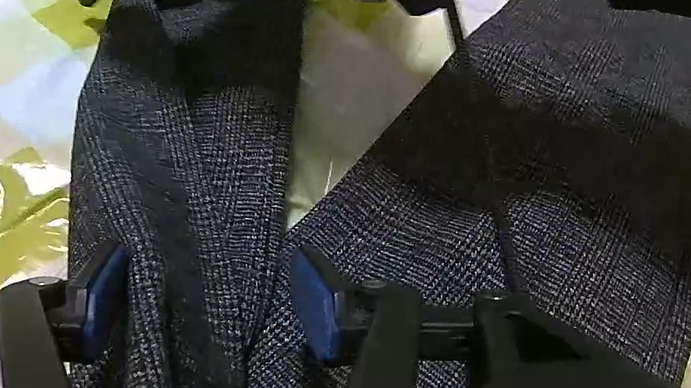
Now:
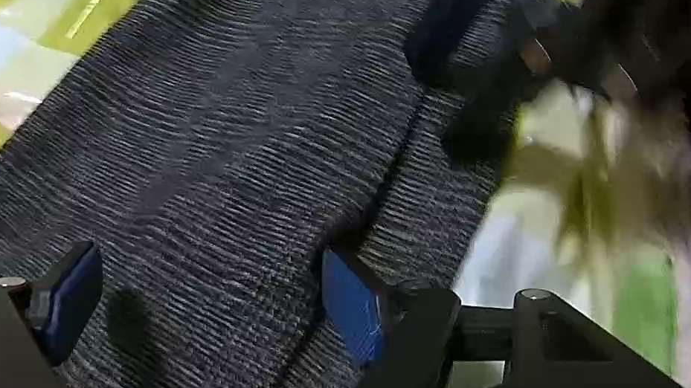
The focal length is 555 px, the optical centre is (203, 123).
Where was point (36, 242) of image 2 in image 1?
out of view
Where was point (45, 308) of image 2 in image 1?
on the gripper
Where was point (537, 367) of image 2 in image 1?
on the gripper
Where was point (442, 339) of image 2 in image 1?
on the gripper
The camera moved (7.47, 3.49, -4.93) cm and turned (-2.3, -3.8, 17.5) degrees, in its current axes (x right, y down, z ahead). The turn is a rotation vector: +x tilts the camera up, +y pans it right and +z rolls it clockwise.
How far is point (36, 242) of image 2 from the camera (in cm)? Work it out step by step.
Same point in image 1: out of view, so can't triangulate
Estimated depth ≈ 18.2 cm
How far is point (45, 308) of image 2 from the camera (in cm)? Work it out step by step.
Same point in image 1: it moves with the camera, so can't triangulate
Estimated depth ≈ 9.6 cm
